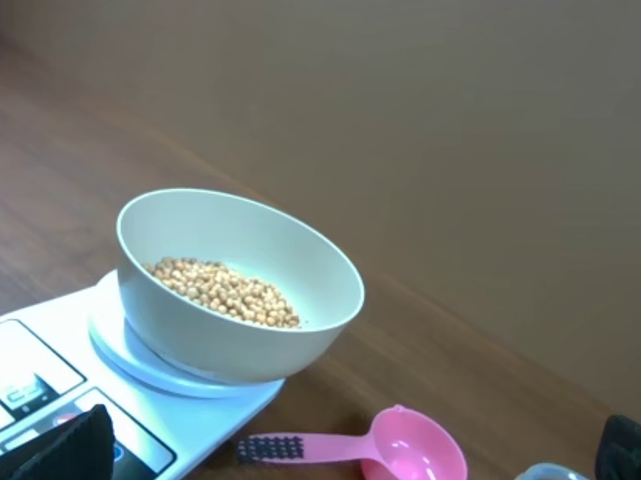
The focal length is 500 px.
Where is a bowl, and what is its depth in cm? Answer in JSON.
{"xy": [209, 225], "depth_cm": 39.8}
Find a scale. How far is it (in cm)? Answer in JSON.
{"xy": [54, 358], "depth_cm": 29.5}
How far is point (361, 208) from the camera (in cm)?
65.9
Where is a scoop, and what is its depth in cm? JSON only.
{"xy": [426, 465], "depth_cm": 35.5}
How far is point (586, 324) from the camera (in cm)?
57.9
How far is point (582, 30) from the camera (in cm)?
51.2
